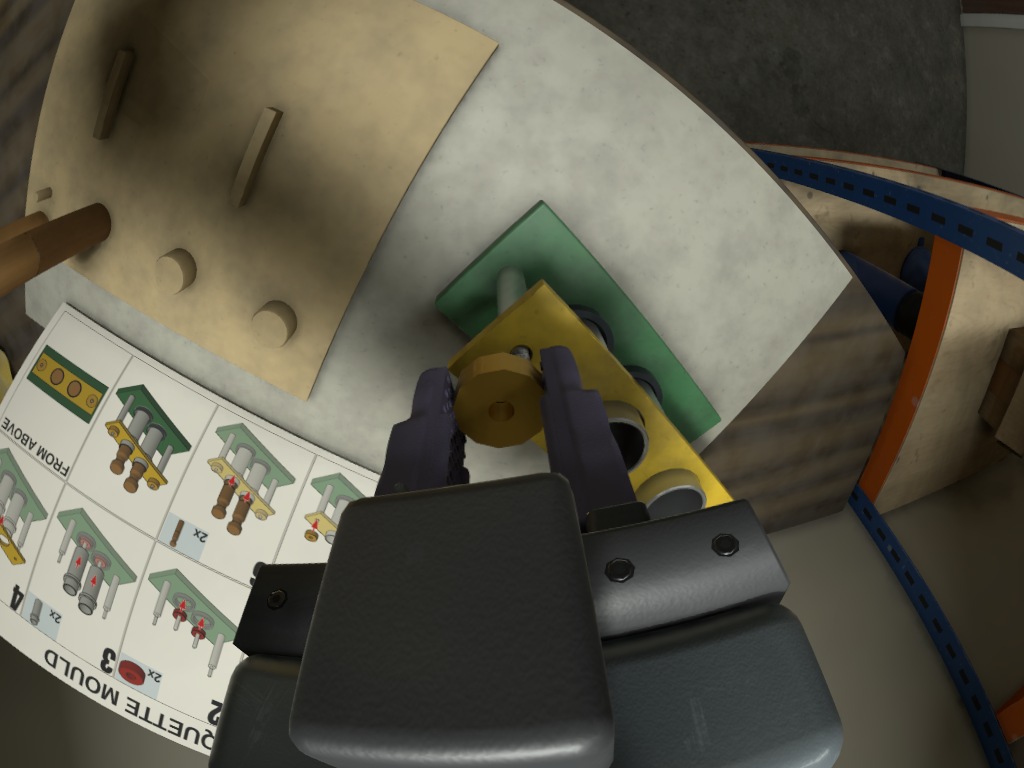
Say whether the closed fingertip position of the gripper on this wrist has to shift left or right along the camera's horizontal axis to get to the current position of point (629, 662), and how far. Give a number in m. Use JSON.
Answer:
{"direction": "right", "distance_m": 0.020}

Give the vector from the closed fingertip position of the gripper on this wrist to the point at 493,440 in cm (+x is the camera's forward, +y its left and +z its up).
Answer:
(-0.5, 0.2, -1.7)

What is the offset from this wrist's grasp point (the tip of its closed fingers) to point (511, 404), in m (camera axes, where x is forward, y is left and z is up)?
(-0.004, -0.004, -0.005)

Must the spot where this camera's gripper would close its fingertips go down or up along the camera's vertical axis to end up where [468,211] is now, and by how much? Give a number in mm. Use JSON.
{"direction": "up", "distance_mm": 115}

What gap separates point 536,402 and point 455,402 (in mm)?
26

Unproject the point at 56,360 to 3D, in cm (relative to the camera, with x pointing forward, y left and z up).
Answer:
(25.6, 41.5, 2.1)

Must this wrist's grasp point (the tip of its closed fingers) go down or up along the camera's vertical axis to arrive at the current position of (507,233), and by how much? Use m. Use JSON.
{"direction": "up", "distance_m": 0.098}

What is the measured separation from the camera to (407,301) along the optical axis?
309 mm

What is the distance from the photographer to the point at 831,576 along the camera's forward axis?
415 millimetres

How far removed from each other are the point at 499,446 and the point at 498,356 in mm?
32

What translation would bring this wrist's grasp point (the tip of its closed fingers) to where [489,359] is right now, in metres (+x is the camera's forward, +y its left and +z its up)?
(-0.013, 0.003, 0.010)

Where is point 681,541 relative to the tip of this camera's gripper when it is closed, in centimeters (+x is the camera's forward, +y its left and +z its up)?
(-9.2, -3.1, -2.3)

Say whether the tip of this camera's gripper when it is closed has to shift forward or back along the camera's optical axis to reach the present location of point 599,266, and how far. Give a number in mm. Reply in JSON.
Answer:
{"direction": "forward", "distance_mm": 127}

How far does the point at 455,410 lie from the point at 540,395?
0.093 ft

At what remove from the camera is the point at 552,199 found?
0.903 ft

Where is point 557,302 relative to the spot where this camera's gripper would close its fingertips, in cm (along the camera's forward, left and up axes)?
(2.6, -2.3, 3.6)

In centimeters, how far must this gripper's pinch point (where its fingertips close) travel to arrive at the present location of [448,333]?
17.5

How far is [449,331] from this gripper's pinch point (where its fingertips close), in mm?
175

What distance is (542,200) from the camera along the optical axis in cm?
27.1

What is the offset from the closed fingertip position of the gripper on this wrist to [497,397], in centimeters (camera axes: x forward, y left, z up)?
(-1.4, 0.1, -0.2)
